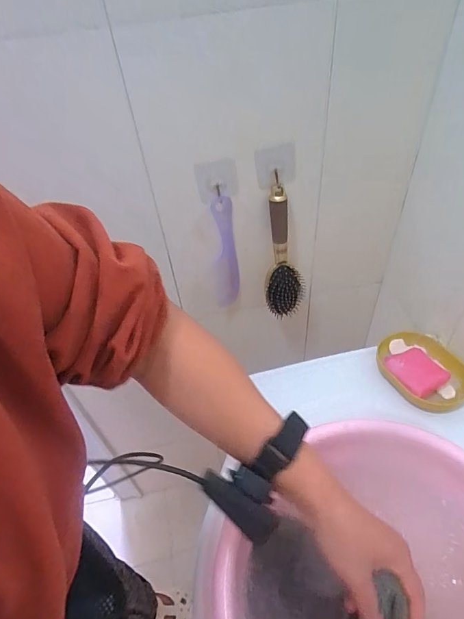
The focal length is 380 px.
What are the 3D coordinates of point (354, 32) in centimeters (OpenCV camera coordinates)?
(17.7, -40.0, 56.9)

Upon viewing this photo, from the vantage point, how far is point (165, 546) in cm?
110.1

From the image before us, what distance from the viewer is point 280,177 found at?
0.560 m

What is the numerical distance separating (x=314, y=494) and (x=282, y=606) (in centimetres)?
17.4

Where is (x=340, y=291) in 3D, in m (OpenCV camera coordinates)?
(0.228, -0.038, 0.800)

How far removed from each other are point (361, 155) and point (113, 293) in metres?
0.555

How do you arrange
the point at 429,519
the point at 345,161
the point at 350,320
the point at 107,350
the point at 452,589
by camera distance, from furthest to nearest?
the point at 350,320 → the point at 345,161 → the point at 429,519 → the point at 452,589 → the point at 107,350

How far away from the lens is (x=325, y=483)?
30.9 cm

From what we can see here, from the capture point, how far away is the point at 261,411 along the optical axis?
1.061 feet

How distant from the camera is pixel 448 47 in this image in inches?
19.60

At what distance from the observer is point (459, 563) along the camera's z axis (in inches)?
15.72

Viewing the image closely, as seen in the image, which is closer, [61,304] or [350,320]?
[61,304]

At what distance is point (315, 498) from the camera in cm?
30.6

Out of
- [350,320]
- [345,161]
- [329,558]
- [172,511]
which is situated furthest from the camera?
[172,511]

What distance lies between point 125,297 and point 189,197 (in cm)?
33.9

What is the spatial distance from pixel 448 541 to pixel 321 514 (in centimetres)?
22.4

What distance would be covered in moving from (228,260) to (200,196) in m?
0.118

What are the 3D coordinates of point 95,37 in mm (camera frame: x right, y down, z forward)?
(-138, -276, 402)

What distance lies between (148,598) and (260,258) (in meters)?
0.895

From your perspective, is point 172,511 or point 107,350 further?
point 172,511

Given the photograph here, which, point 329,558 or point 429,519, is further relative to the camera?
point 429,519

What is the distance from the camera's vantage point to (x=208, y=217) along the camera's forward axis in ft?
1.915

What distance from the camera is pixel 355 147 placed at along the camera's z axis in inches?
26.02
